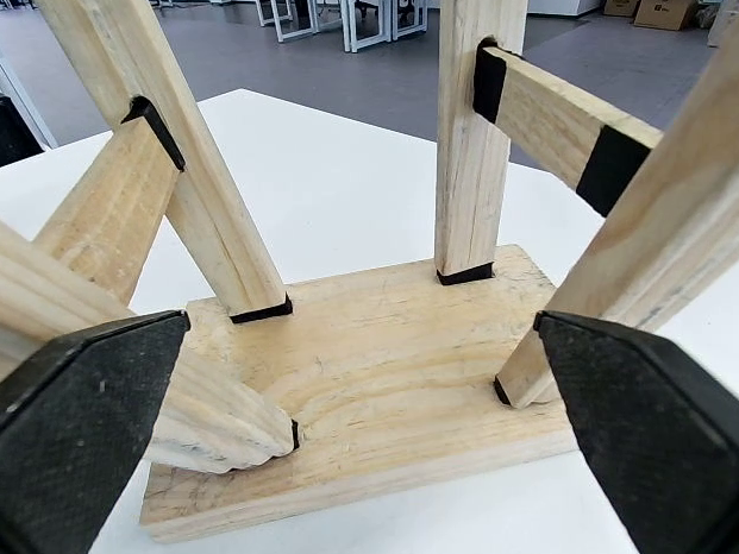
How far back from the lens is the spot at pixel <210, 252>?
A: 20.6 cm B: 44.4 cm
Answer: A: 20.6 cm
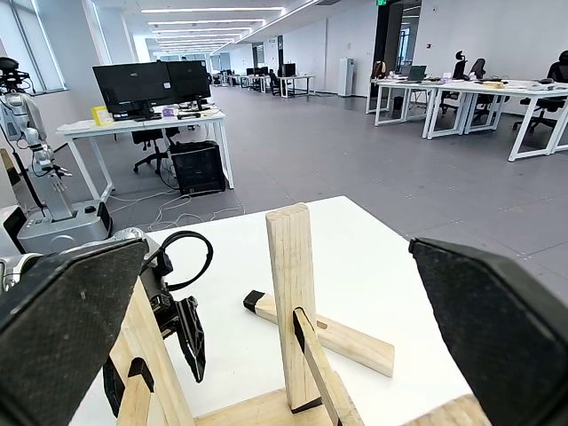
How far back from the lens is the spot at pixel <445, 325>?
A: 7.7 cm B: 4.3 cm C: 2.4 cm
Answer: A: 7.7 cm
